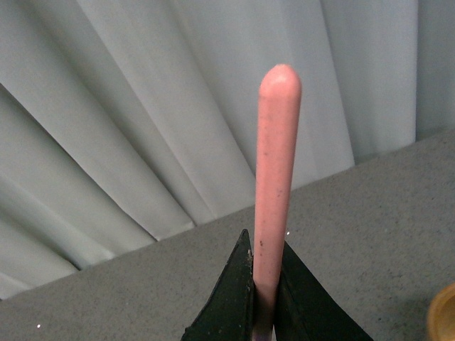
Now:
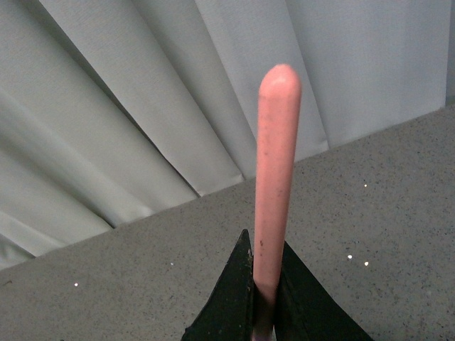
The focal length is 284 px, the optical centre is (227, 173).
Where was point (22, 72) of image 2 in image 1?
[0, 145]
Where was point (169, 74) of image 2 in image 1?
[122, 145]
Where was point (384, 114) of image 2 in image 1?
[305, 172]
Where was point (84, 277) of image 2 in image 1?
[47, 318]
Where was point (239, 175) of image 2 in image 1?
[190, 222]
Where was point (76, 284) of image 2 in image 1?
[38, 325]
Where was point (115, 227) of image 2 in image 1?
[81, 269]
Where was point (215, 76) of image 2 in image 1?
[162, 145]
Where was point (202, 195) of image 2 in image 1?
[159, 240]
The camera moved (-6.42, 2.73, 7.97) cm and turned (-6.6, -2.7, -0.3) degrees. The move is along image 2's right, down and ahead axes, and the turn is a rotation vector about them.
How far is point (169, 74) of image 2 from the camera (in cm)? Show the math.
Same point in image 1: (122, 145)
Lens distortion: small
Without the rotation = (122, 145) rotated by (6.6, 2.7, 0.3) degrees = (135, 112)
Shift in y = 112 − 74 = 38 px
Pixels from centre = 112 − 173 = -61 px
Depth = (focal length × move down − pixels from centre × move ahead) ÷ shift = (284 × 2.73 − (-61) × 7.97) ÷ 38 = (775.32 − (-486.17)) ÷ 38 = 1261.49 ÷ 38 = 33.2 cm
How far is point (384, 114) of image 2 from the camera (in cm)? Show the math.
Same point in image 1: (305, 172)
Lens distortion: small
Without the rotation = (305, 172) rotated by (6.6, 2.7, 0.3) degrees = (320, 139)
Shift in x = 320 − 384 = -64 px
Pixels from centre = 320 − 227 = 93 px
Depth = (focal length × move right − pixels from centre × move ahead) ÷ shift = (284 × (-6.42) − 93 × 7.97) ÷ (-64) = (-1823.28 − 741.21) ÷ (-64) = -2564.49 ÷ (-64) = 40.1 cm
